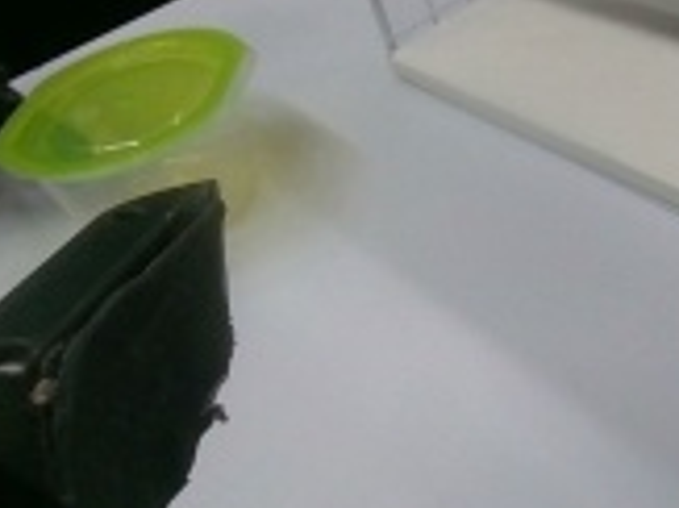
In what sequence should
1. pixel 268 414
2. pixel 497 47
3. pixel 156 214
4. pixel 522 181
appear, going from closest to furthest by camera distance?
pixel 156 214
pixel 268 414
pixel 522 181
pixel 497 47

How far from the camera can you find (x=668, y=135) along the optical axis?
0.33 metres

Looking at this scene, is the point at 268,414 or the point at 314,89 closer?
the point at 268,414

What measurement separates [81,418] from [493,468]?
21.6cm

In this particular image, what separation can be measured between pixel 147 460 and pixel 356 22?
460 millimetres

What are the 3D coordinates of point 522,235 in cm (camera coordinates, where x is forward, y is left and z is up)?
(34.0, -7.0, 0.7)

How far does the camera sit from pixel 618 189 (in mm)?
340

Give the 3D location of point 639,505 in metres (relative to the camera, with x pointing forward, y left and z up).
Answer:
(0.244, -0.083, -0.070)

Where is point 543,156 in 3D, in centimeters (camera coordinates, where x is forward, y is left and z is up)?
(37.1, -8.6, 4.1)

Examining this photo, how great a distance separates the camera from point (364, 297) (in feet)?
1.13

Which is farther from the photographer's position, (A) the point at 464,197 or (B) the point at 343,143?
(B) the point at 343,143

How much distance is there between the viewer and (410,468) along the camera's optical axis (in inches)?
11.04

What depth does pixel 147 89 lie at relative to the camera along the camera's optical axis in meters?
0.42

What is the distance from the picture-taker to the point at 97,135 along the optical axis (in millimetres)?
419

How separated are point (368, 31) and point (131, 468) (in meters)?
0.45

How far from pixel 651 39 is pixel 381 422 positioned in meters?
0.21

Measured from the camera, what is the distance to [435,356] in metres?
0.31

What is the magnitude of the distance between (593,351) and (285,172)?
7.28 inches

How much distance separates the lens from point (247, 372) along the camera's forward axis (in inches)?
13.19

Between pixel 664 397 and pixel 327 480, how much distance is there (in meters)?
0.11

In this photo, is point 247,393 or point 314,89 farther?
point 314,89

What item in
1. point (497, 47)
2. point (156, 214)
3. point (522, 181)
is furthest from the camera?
point (497, 47)

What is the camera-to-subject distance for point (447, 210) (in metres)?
0.37
